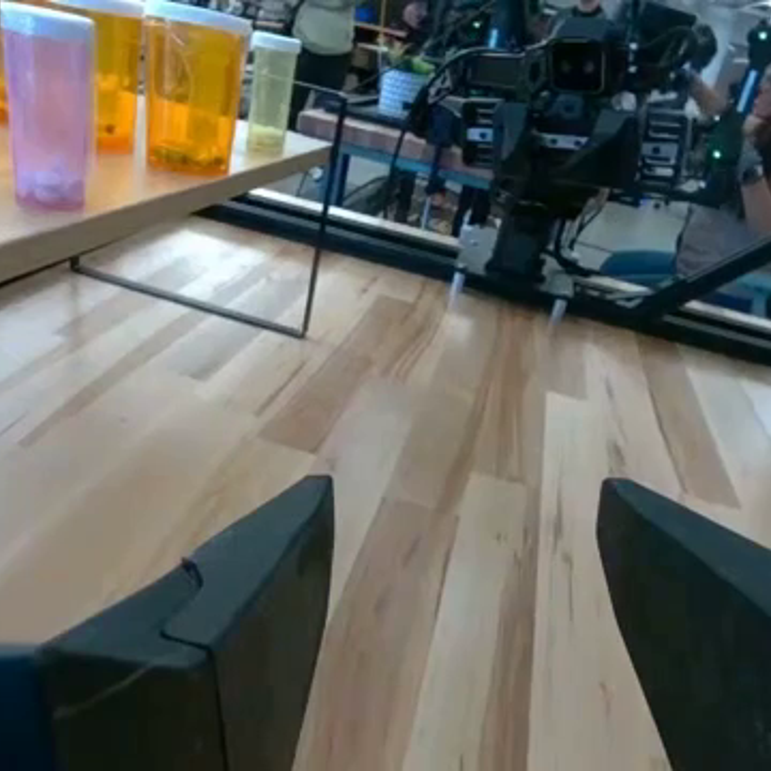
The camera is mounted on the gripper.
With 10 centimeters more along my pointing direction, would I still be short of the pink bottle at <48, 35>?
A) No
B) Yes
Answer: B
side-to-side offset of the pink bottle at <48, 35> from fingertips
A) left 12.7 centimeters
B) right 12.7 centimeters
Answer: A
